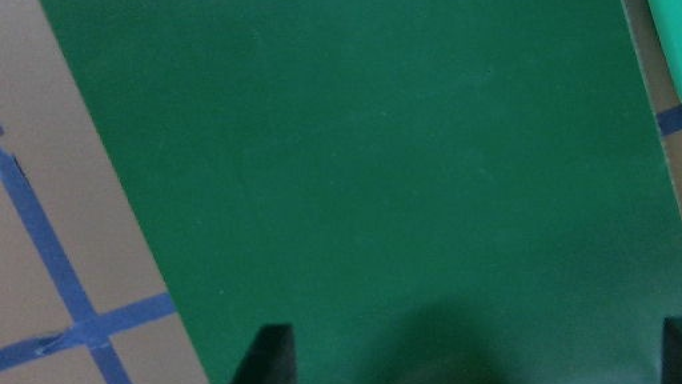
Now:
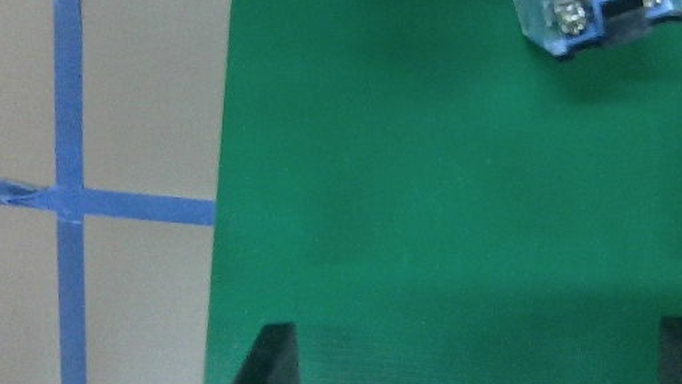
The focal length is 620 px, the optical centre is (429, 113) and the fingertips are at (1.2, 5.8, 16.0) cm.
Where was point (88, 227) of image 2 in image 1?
[116, 343]
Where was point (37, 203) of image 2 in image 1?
[67, 343]
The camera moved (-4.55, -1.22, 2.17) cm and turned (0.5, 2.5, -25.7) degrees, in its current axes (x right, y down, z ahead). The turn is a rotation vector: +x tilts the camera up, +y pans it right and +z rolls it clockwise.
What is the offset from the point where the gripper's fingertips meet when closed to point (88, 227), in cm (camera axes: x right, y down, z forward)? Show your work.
In image 1: (116, 343)
Lens distortion: small
Corrected for the turn = (116, 343) rotated by (-0.5, -2.5, 25.7) degrees = (8, 186)
Parallax in x = 8 - 88 = -80 px
Pixels from centre = 8 - 429 = -421 px
Depth = (focal length * move right - pixels from centre * move ahead) / parallax = (620 * (-4.55) - (-421) * 2.17) / (-80) = (-2821 - (-913.57)) / (-80) = -1907.43 / (-80) = 23.8 cm
Right of the camera = (x - centre x) * depth / focal length = (88 - 429) * 23.8 / 620 = -13.1 cm
Down from the camera = (y - centre y) * depth / focal length = (227 - 113) * 23.8 / 620 = 4.4 cm
Offset = (right, down, depth) - fingertips = (-13.1, 4.4, 23.8) - (1.2, 5.8, 16.0) = (-14.3, -1.4, 7.8) cm
Would closing now pinch that exact spot? no
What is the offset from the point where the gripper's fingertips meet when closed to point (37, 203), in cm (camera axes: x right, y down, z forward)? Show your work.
In image 1: (67, 343)
Lens distortion: small
Corrected for the turn = (67, 343) rotated by (-0.5, -2.5, 25.7) degrees = (-38, 164)
Parallax in x = -38 - 37 = -75 px
Pixels from centre = -38 - 429 = -467 px
Depth = (focal length * move right - pixels from centre * move ahead) / parallax = (620 * (-4.55) - (-467) * 2.17) / (-75) = (-2821 - (-1013.39)) / (-75) = -1807.61 / (-75) = 24.1 cm
Right of the camera = (x - centre x) * depth / focal length = (37 - 429) * 24.1 / 620 = -15.2 cm
Down from the camera = (y - centre y) * depth / focal length = (203 - 113) * 24.1 / 620 = 3.5 cm
Offset = (right, down, depth) - fingertips = (-15.2, 3.5, 24.1) - (1.2, 5.8, 16.0) = (-16.4, -2.3, 8.1) cm
Would closing now pinch that exact spot? no
